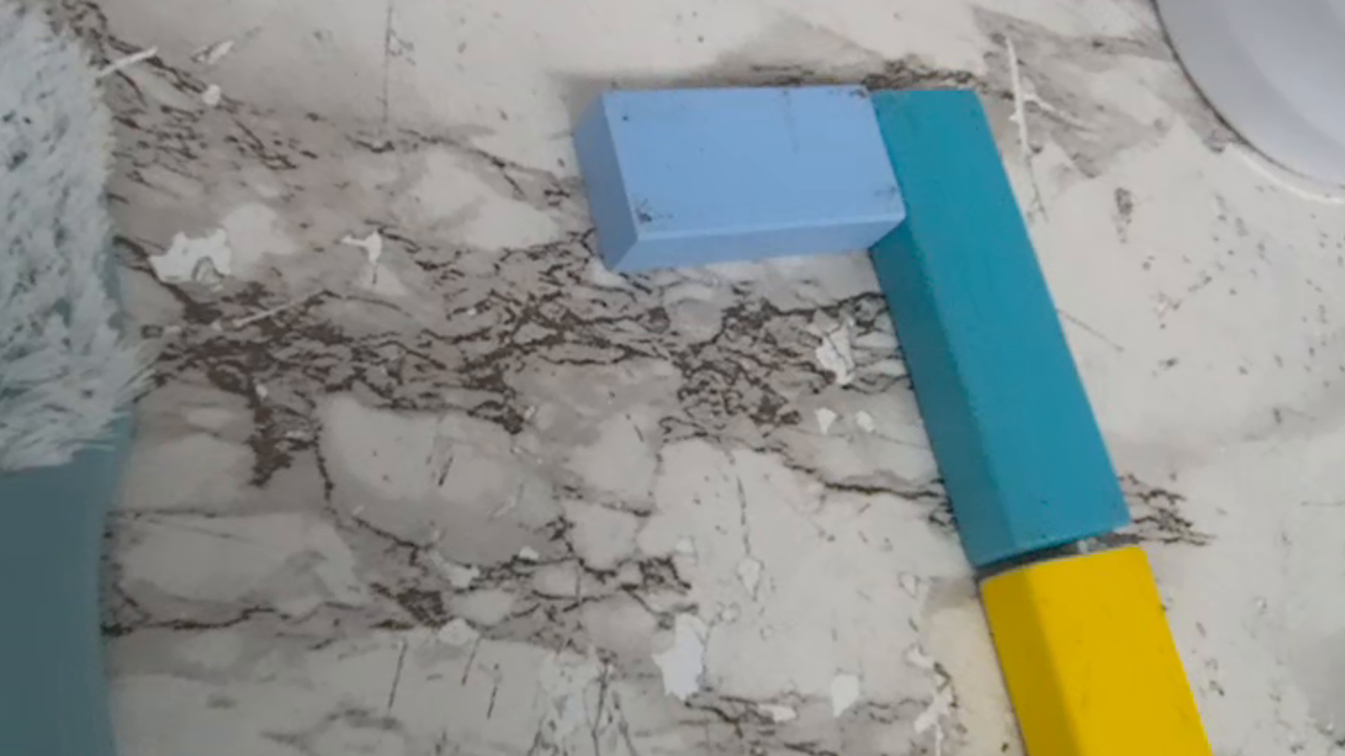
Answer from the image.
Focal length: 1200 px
- Width across the light-blue block near (718, 175), please.
- 3.1 cm
- Could you estimate how far the light-blue block near (718, 175) is from the camera?
- 22.3 cm
